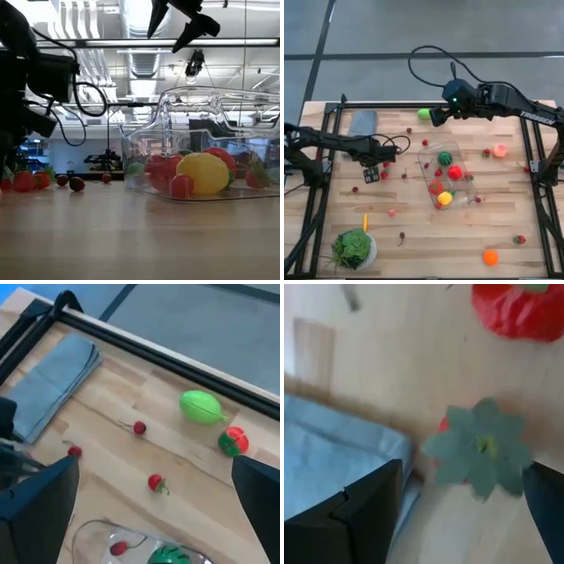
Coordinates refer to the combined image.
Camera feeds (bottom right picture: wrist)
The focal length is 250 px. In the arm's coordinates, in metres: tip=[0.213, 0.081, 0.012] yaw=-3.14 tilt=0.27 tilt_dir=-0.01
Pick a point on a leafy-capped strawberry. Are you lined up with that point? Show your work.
Leafy-capped strawberry: at (481, 446)
Where the gripper would land: (463, 469)
Offset right in the picture ~ 0.008 m
Offset up in the picture ~ 0.016 m
Picture right, in the arm's axes = (cos(yaw), sin(yaw)) = (cos(-3.14), sin(-3.14)) = (-1.000, -0.002)
Picture up, in the arm's axes = (-sin(yaw), cos(yaw)) = (0.002, -1.000)
Move = offset right * picture right + offset up * picture up = 0.008 * (-1.000, -0.002) + 0.016 * (0.002, -1.000) = (-0.008, -0.016) m
Target = tip + move = (0.213, 0.081) + (-0.008, -0.016) = (0.205, 0.065) m
Distance to move = sqrt((-0.008)**2 + (-0.016)**2) = 0.018 m
Lined up (within 0.02 m)? 0.018 < 0.02, so yes
